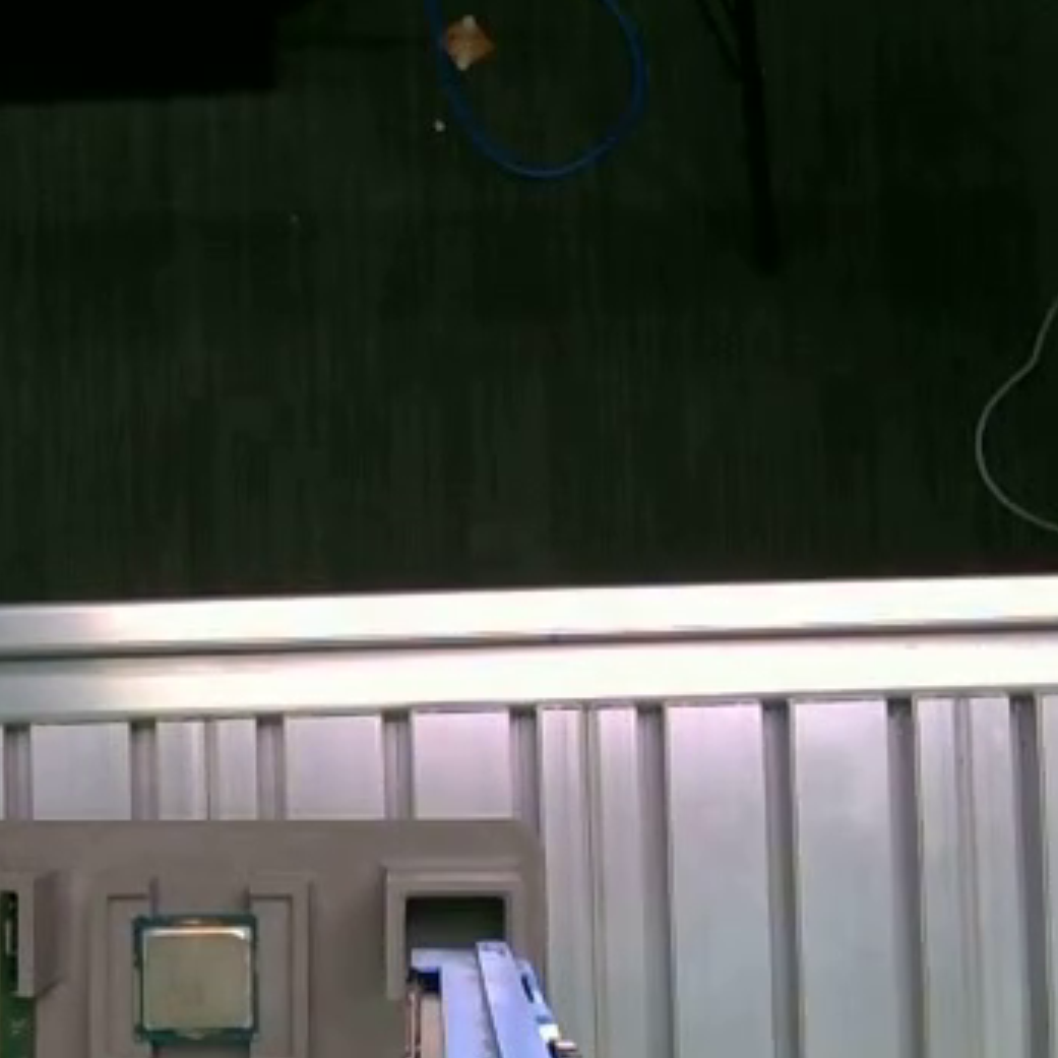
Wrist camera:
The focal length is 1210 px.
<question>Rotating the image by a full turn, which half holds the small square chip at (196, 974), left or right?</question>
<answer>left</answer>
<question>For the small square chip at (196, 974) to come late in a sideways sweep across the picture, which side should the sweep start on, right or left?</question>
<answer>right</answer>
